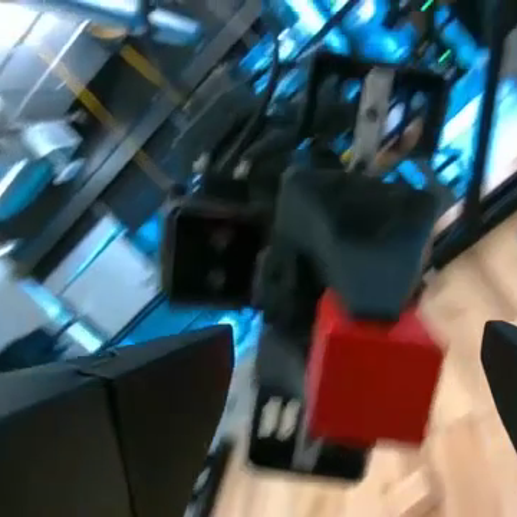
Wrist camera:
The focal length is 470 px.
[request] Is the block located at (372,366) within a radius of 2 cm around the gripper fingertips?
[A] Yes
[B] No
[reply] [A] Yes
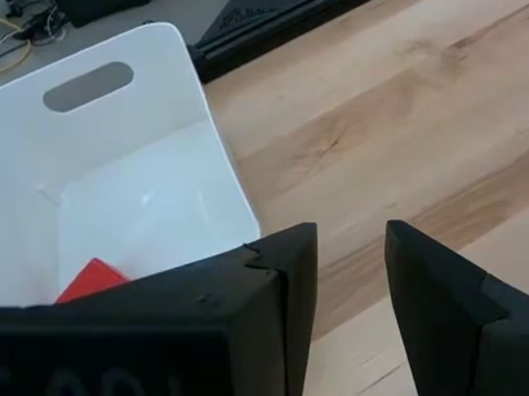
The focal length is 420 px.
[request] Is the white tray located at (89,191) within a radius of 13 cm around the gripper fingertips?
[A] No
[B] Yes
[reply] [A] No
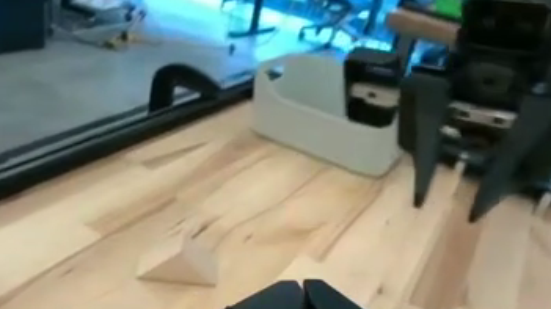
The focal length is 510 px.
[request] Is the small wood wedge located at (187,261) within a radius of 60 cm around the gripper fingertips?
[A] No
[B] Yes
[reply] [B] Yes
